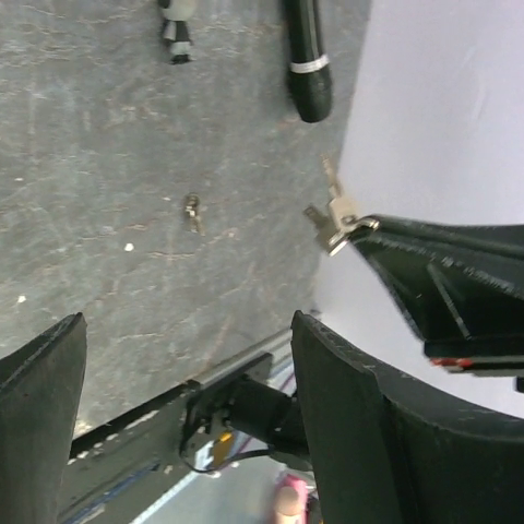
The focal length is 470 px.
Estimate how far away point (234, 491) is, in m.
0.69
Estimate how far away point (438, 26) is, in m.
0.67
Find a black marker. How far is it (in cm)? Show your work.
Location: (308, 75)
Endpoints: (291, 62), (326, 58)
Span in the image = sqrt((326 - 291)^2 + (62 - 58)^2) = 35 px
Physical span ≈ 3.6 cm
Distance = focal length * physical span / span in the image = 470 * 3.6 / 35 = 48.3 cm
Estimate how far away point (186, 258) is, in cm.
43.3
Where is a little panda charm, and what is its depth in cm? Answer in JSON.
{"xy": [176, 35], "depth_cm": 33.0}
